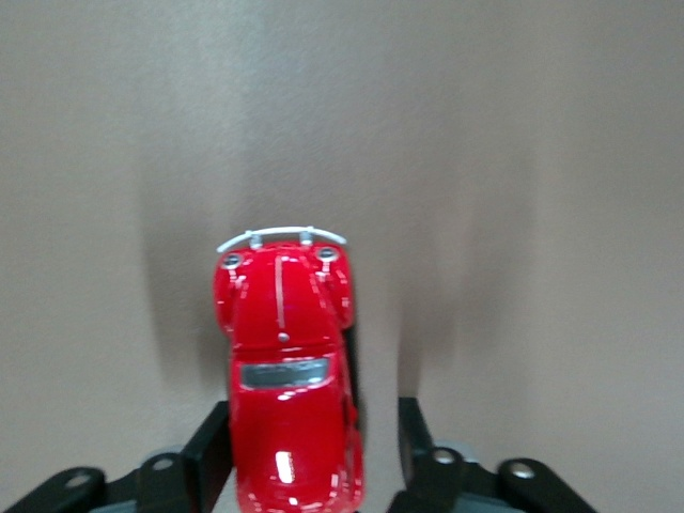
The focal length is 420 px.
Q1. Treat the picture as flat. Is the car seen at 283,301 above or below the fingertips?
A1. Above.

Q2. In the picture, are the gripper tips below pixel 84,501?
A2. No.

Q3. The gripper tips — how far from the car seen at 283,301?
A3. 6.5 centimeters.

